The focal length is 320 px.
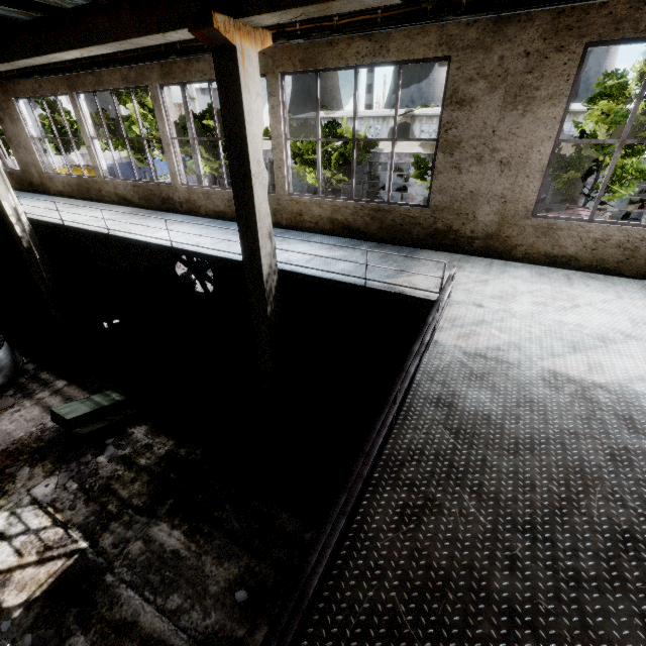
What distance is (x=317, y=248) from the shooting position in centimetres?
773

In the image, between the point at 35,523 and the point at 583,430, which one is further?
the point at 35,523

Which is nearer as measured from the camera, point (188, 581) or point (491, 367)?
point (491, 367)

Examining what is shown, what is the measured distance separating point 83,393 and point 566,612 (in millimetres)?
11304

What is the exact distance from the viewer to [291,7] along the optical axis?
3938mm

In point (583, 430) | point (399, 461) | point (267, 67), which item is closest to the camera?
point (399, 461)

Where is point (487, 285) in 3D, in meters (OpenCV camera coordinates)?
(2.99, -0.69, 5.89)

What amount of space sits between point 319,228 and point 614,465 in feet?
24.5

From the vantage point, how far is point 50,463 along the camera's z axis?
745 cm

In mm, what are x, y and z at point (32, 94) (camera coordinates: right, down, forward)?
(-10472, -8250, 11656)

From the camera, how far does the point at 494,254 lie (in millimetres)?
6949

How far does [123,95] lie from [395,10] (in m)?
36.1

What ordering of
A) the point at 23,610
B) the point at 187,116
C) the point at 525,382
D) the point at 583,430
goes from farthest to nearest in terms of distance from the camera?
the point at 187,116 > the point at 23,610 > the point at 525,382 > the point at 583,430

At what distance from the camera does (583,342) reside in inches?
170

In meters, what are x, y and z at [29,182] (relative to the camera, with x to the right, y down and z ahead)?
(-13.23, -6.35, 14.57)

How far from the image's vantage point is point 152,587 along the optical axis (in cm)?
542

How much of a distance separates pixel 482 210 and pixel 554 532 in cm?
601

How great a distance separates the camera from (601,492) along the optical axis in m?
2.58

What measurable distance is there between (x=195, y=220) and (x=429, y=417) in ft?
31.5

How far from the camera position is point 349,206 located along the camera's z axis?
798cm

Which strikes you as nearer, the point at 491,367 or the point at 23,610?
the point at 491,367

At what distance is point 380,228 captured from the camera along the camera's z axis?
7875 mm

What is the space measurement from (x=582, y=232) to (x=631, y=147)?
1629 centimetres
